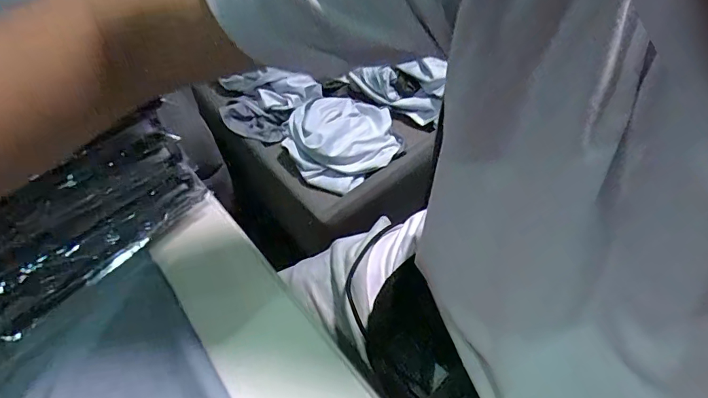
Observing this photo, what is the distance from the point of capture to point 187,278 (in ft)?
1.258

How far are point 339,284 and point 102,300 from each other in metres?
0.268

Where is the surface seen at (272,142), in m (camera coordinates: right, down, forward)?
(-0.190, -0.132, 1.055)

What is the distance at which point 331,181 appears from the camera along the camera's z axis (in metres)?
0.990

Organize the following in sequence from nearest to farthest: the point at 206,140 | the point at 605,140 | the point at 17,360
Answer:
the point at 605,140
the point at 17,360
the point at 206,140

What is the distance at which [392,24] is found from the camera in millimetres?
240

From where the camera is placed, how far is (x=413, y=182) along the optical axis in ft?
3.239

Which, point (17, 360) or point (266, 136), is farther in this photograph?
point (266, 136)

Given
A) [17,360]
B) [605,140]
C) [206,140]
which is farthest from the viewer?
[206,140]

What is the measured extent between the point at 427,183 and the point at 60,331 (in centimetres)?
76.3

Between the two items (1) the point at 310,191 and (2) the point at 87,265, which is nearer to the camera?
(2) the point at 87,265

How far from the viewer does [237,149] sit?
1.030 meters

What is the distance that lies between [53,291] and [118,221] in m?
0.073

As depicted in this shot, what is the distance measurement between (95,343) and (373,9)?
327mm

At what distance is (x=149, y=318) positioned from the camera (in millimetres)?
362

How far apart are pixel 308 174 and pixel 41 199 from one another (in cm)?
67.3

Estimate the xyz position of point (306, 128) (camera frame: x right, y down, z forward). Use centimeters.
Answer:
(-10.2, -15.4, 98.3)

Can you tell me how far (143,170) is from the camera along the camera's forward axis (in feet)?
1.188

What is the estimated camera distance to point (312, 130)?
0.980 meters

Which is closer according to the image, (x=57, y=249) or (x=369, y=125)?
(x=57, y=249)

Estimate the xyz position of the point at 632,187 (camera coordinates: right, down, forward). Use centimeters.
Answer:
(13.8, -0.6, 22.6)

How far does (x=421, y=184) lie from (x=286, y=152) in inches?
11.94

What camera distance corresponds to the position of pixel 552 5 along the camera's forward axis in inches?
8.12
